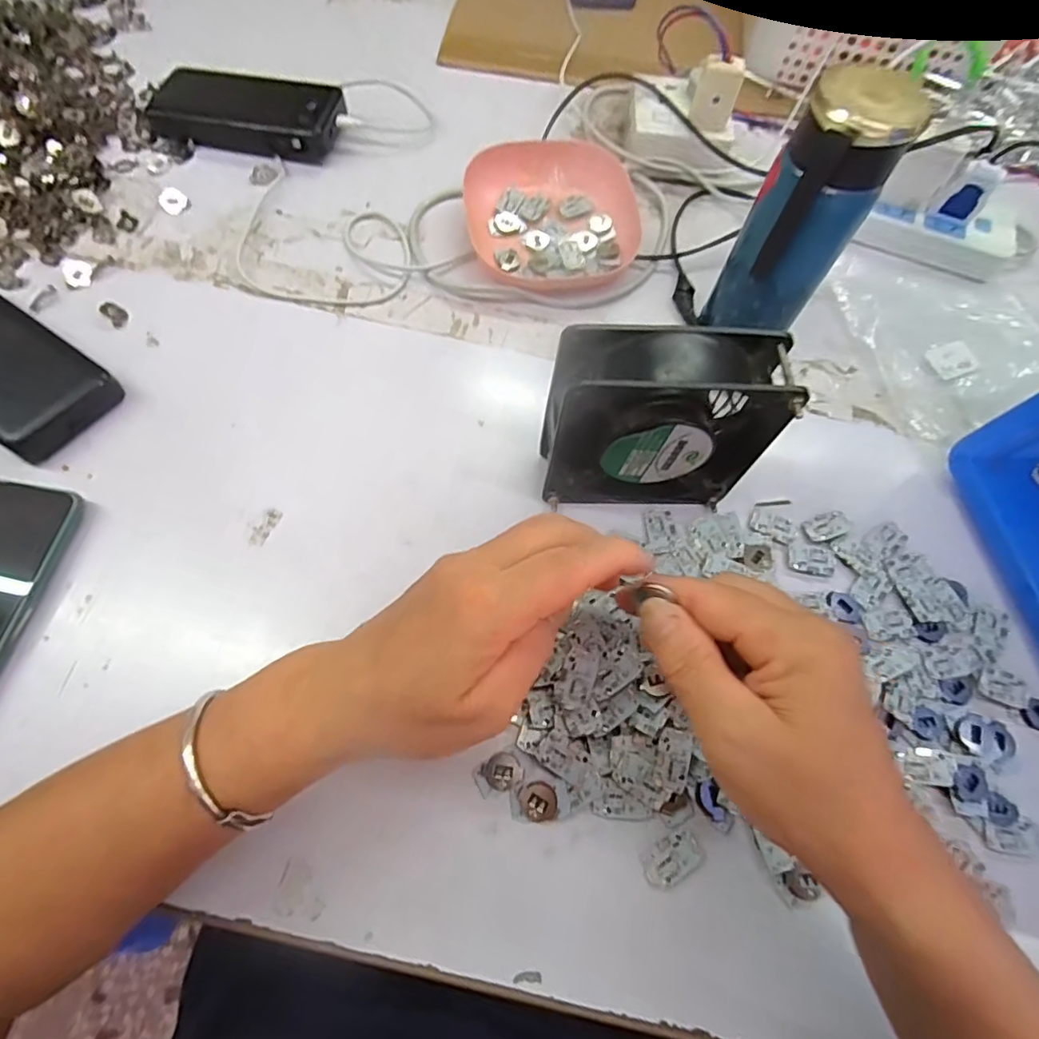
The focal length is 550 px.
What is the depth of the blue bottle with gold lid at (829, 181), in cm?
35.1
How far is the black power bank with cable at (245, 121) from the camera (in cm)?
48.6
